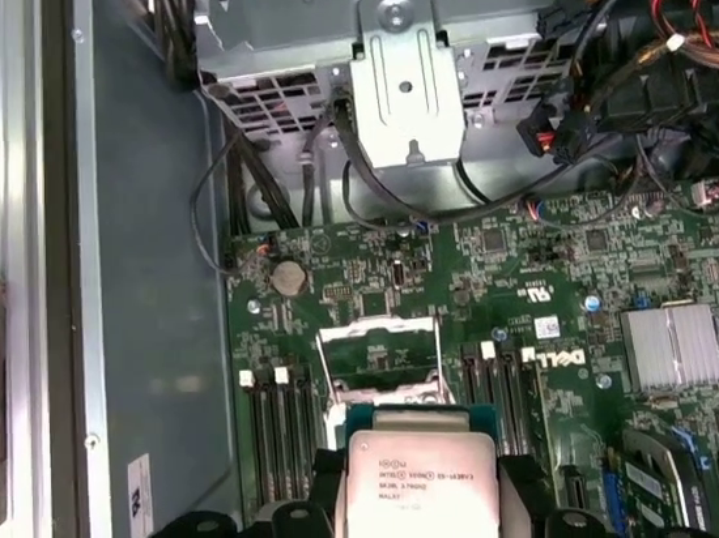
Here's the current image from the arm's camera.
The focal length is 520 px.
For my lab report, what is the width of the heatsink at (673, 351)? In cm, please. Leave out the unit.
5.1
